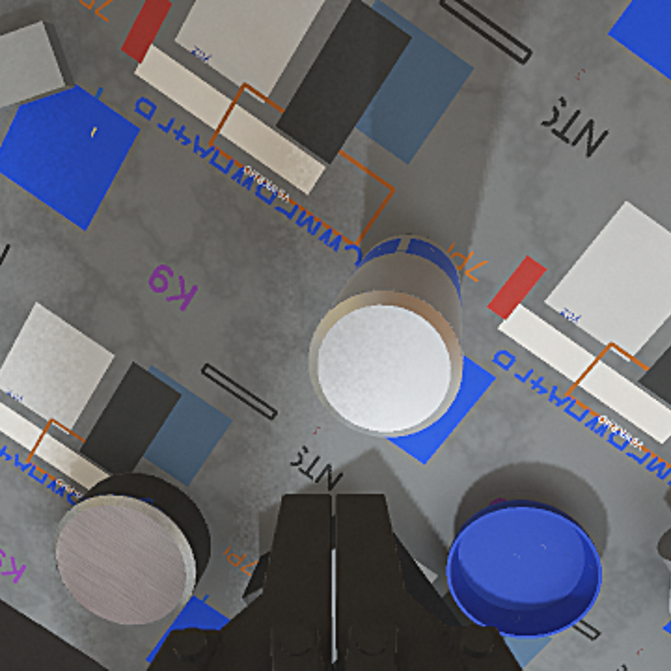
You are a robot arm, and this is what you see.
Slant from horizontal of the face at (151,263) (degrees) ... 0
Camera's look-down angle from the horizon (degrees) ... 71
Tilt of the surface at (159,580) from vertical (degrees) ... 90
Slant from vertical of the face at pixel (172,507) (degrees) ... 1
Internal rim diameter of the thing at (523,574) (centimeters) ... 7.7
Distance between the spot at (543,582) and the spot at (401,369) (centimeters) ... 22.3
